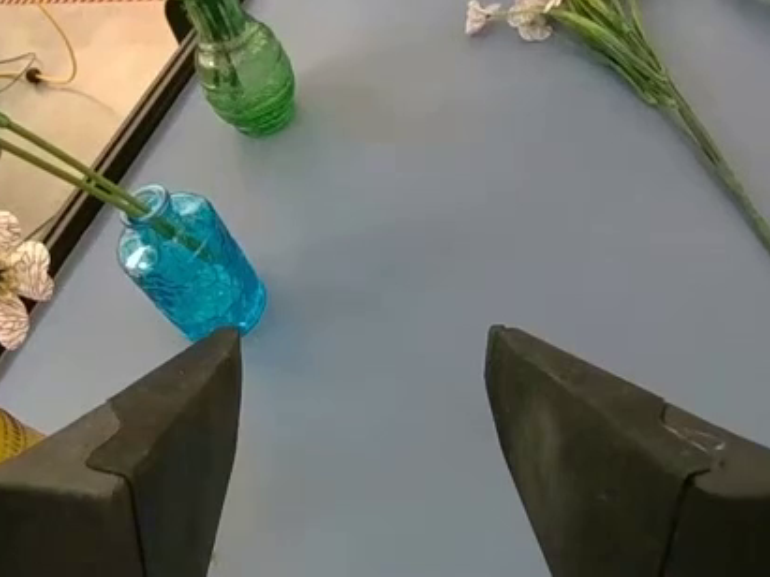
**From the camera's perspective, if the gripper moves sideways to knock the blue vase @ column 182, row 259 aside, is the gripper side closest to the blue vase @ column 182, row 259 its left or right?**
left

**Is the green vase @ column 244, row 70 in the direction the gripper goes when it moves right in the camera image?**
no

**If this photo were flipped upside down, would the blue vase @ column 182, row 259 appear above the green vase @ column 244, row 70?**
yes

